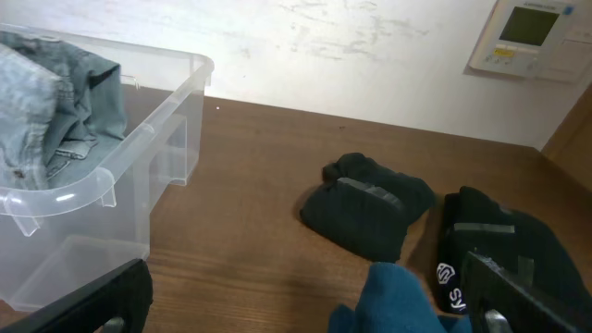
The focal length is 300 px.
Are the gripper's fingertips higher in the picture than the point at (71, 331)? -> yes
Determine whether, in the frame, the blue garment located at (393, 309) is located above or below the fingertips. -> below
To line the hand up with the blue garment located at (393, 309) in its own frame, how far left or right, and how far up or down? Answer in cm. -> 5.2 cm to the right, 6.2 cm down
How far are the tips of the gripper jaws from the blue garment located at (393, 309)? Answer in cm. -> 9.1 cm
